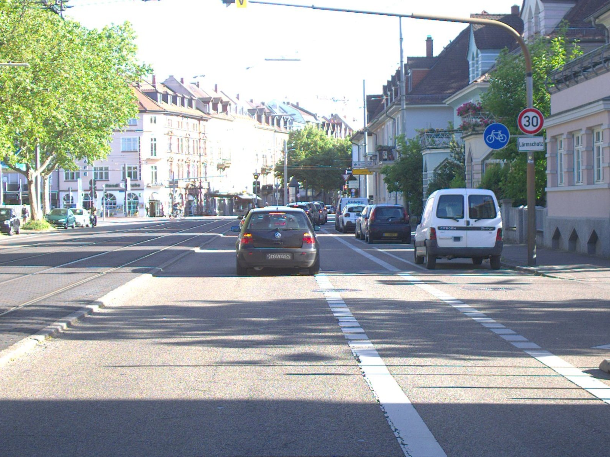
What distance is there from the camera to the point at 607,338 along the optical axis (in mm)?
14587

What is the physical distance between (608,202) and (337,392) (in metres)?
23.3

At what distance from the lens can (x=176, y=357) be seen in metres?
12.7

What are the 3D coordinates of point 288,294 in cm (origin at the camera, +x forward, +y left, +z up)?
(2098, 27, -105)

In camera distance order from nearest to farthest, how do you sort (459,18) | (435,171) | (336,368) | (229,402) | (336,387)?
1. (229,402)
2. (336,387)
3. (336,368)
4. (459,18)
5. (435,171)

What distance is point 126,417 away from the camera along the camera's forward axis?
30.4ft

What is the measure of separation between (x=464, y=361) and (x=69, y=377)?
3768 mm

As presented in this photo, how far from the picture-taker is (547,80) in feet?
143

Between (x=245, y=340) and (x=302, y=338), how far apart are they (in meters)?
0.63

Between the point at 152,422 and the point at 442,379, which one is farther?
the point at 442,379

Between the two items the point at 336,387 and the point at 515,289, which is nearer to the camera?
the point at 336,387

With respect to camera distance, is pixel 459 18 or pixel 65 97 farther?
pixel 65 97

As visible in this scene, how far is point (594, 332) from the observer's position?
1524 centimetres

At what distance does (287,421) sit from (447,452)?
1.44 m

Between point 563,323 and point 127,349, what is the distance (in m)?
5.78

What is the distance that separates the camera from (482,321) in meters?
16.4

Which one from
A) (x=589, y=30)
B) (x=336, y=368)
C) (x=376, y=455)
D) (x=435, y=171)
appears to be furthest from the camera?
(x=435, y=171)

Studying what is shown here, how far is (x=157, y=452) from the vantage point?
795cm

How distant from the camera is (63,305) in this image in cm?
1792

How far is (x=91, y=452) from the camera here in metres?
7.97

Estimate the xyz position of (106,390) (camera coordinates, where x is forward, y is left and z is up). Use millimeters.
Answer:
(10587, 1607, -1304)

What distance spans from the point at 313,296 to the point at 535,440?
1191cm

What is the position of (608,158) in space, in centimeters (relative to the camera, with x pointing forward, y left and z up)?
(3330, -771, 177)
